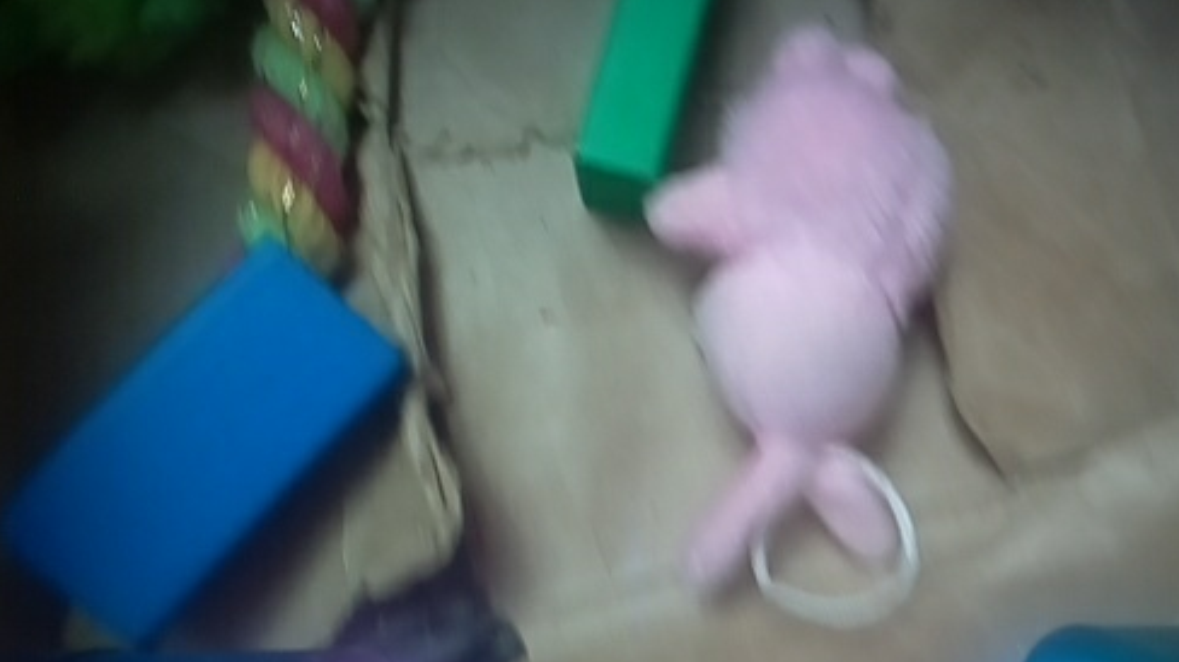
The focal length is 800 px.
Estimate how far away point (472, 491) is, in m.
0.155
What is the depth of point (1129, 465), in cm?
15.6
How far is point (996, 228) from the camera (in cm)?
16.3
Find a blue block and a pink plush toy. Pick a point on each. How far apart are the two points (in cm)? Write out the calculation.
Blue block: pixel (262, 378), depth ≈ 12.7 cm
Pink plush toy: pixel (820, 208), depth ≈ 12.8 cm
Offset in the image plane ≈ 9.4 cm
Depth offset = 12.8 - 12.7 = 0.1 cm
Total distance = √(offset in the image plane² + depth offset²) = √(9.4² + 0.1²) = 9.4 cm
